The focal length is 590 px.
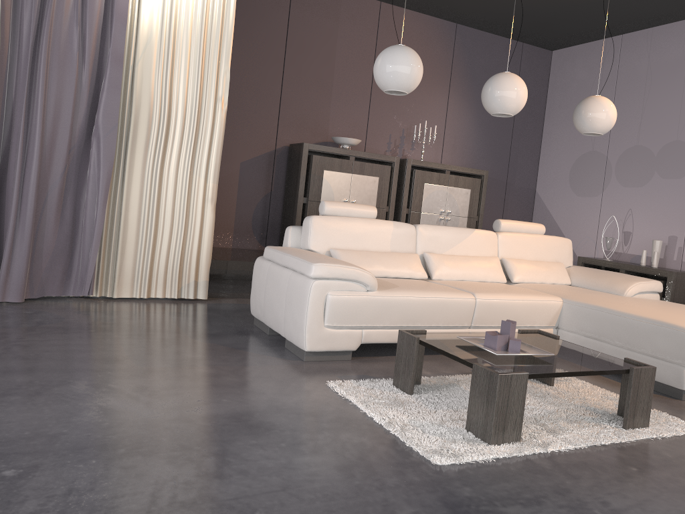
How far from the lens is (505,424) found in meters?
2.24

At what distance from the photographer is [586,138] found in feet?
22.3

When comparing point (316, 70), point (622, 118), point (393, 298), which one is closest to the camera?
point (393, 298)

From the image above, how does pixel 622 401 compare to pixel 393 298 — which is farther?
pixel 393 298

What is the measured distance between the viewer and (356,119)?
6.23 metres

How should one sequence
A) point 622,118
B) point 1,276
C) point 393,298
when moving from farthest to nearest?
point 622,118 > point 1,276 > point 393,298

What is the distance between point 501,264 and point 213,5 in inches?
113

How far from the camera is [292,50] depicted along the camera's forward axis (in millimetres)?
5850

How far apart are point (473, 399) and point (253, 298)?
1.87 meters

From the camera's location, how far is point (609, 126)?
435cm

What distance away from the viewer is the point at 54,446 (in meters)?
1.85

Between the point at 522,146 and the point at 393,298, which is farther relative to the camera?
the point at 522,146

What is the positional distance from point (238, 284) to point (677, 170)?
435cm

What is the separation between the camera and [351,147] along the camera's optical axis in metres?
6.23

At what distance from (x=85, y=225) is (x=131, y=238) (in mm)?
342

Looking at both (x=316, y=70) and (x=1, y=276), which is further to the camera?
(x=316, y=70)

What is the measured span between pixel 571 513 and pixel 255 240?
4.41 m

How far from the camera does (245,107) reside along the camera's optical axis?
5.69 meters

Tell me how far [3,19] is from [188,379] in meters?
2.58

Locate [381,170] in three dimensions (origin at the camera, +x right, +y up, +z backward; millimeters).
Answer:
(393, 569, -5948)

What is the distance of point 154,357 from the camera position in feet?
9.58

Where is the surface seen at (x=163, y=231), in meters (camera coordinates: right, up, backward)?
(-1.31, -0.03, -4.32)

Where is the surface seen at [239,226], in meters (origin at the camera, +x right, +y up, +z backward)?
(-1.00, 0.01, -5.76)
